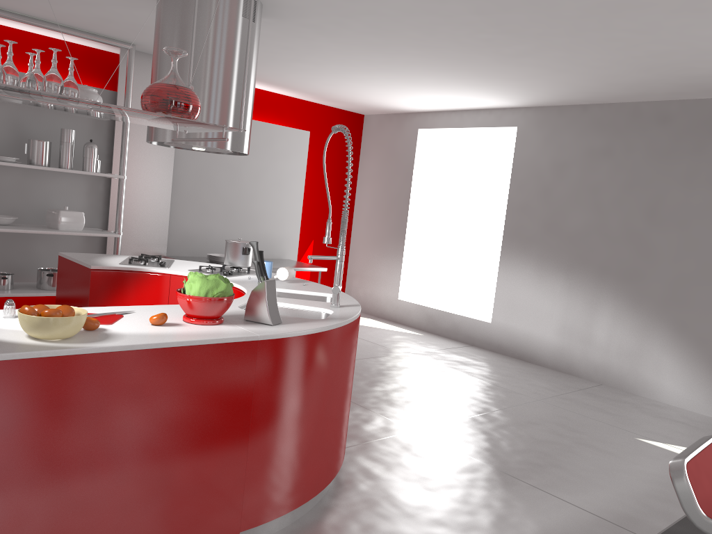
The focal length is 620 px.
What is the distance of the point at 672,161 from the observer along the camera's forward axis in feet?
17.5

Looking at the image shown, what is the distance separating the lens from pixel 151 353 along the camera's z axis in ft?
6.70

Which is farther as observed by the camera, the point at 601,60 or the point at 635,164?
the point at 635,164

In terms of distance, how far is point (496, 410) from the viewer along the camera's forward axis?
181 inches

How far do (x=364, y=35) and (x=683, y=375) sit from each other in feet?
12.6

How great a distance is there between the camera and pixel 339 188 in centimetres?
810

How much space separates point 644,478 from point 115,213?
4863 mm

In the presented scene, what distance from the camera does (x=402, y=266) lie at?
7.65 metres

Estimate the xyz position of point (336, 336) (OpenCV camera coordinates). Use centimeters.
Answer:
(-8, 31, 273)

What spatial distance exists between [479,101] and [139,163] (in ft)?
11.4

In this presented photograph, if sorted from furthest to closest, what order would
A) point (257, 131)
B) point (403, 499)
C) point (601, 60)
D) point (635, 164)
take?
point (257, 131) → point (635, 164) → point (601, 60) → point (403, 499)

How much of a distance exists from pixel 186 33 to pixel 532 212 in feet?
13.0

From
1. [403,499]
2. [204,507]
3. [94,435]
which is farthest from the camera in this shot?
[403,499]

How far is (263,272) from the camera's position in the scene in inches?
101

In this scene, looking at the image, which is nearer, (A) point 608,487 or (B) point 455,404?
(A) point 608,487

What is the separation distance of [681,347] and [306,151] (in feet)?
14.5

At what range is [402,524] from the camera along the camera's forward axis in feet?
9.13

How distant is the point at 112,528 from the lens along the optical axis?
2042 mm

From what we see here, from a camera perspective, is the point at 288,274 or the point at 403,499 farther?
the point at 288,274

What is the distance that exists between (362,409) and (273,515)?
1813 mm

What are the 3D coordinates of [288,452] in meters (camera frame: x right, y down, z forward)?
(-0.28, 0.76, 2.53)

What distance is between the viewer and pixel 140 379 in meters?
2.03

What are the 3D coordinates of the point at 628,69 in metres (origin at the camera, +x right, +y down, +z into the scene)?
(2.00, -1.44, 4.51)
